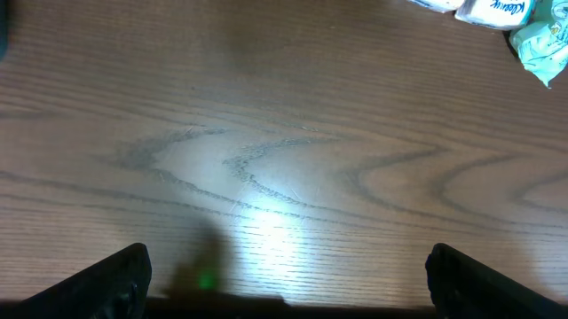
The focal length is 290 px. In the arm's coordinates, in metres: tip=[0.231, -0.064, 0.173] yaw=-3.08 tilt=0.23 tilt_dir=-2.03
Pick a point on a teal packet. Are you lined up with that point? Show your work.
Teal packet: pixel (539, 41)
Spot straight below the gripper: (262, 147)
Offset right in the image ≈ 0.238 m
Offset up in the image ≈ 0.096 m
Image right, in the arm's axes = (cos(yaw), sin(yaw)) = (cos(-3.08), sin(-3.08)) = (-0.998, -0.062)
Image up, in the arm's axes = (-sin(yaw), cos(yaw)) = (0.062, -0.998)
Move = offset right × image right + offset up × image up = 0.238 × (-0.998, -0.062) + 0.096 × (0.062, -0.998) = (-0.232, -0.111) m
Goal = tip + move = (0.231, -0.064) + (-0.232, -0.111) = (-0.001, -0.175) m
Length of the move = √((-0.232)² + (-0.111)²) = 0.257 m
Lined up (within 0.02 m)? 0.257 ≥ 0.02, so no
